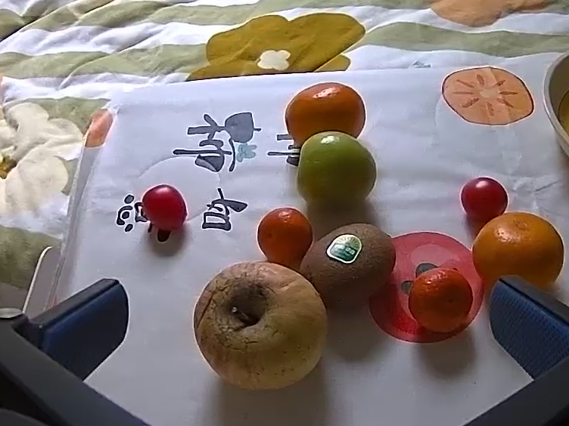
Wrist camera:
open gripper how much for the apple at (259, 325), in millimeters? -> 73 millimeters.
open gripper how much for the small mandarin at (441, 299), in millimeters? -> 39 millimeters.
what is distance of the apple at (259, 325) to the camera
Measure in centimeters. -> 28.6 centimeters.
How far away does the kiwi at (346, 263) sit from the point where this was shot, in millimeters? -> 334 millimeters.
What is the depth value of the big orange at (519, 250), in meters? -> 0.325 meters.
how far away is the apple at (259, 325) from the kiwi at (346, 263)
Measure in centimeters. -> 7.3 centimeters.
